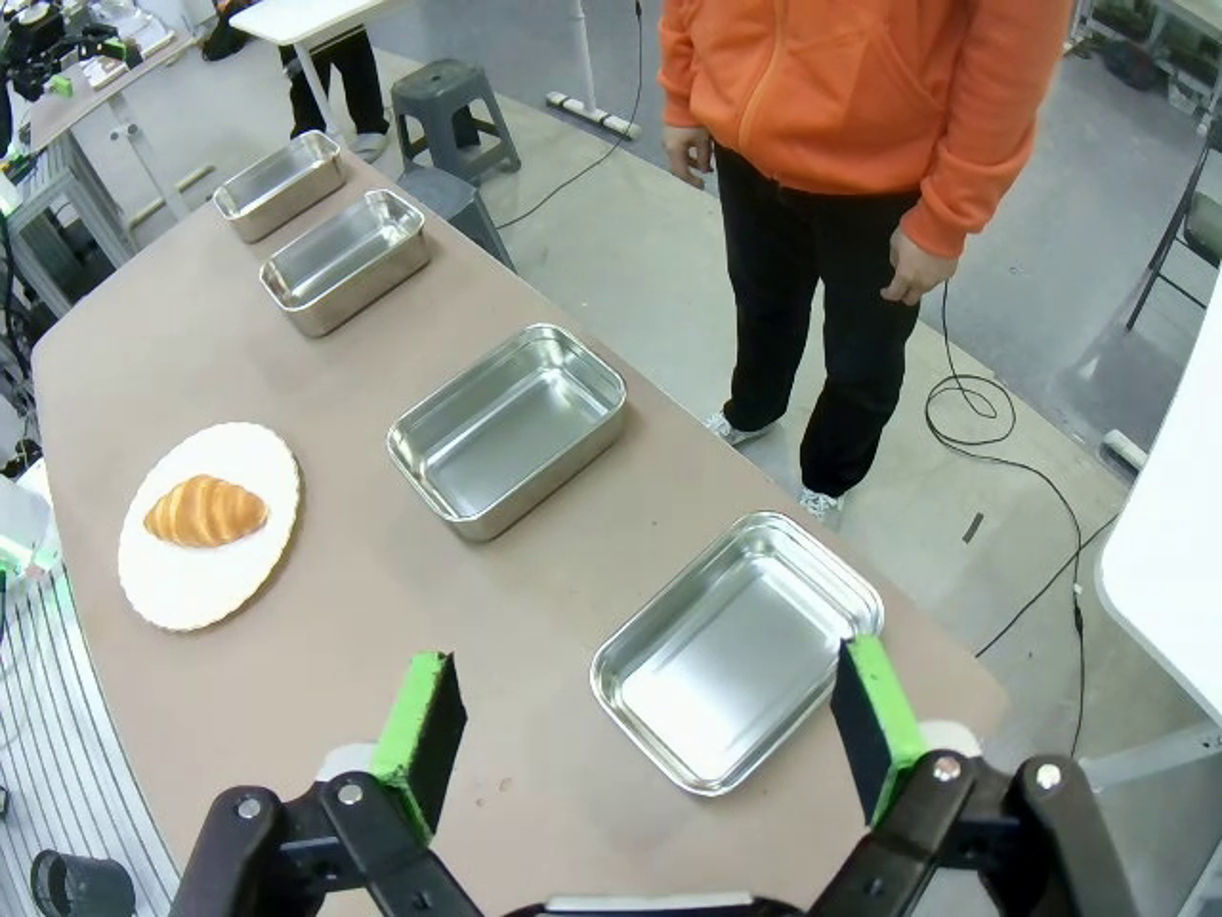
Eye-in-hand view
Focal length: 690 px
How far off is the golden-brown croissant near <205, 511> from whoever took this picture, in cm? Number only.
55.1
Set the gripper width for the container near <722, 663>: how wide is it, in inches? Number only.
7.3
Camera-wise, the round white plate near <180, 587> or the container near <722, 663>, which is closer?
container
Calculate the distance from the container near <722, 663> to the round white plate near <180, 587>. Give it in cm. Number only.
48.7
